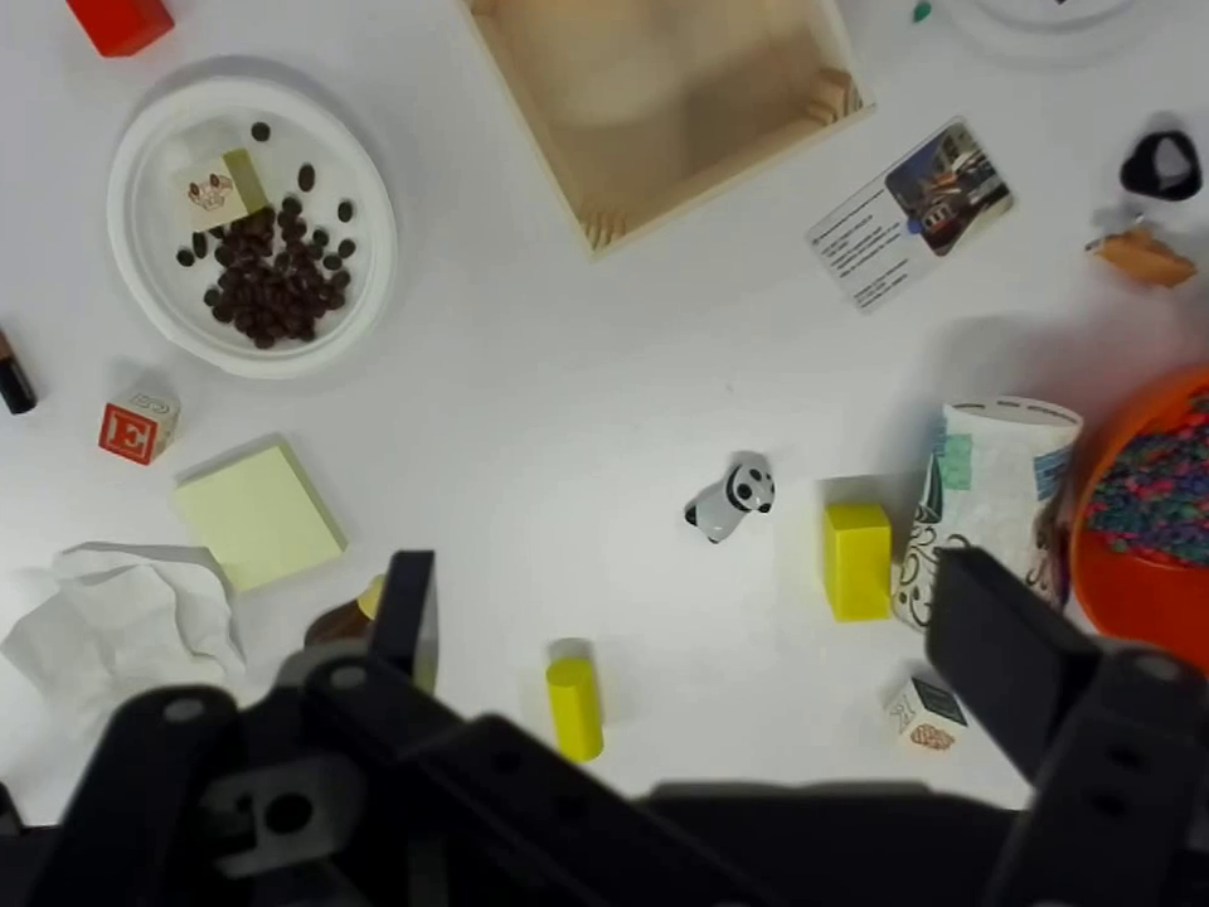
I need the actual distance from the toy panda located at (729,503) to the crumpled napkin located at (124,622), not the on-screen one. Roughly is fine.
It comes to 39 centimeters.
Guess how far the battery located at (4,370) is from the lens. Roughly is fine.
The battery located at (4,370) sits about 52 centimeters away.
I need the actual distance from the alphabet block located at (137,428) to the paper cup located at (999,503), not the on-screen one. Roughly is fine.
44 centimeters
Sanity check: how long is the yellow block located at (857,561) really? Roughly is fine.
around 7 centimeters
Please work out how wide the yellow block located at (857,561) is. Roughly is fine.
Looks like 3 centimeters.
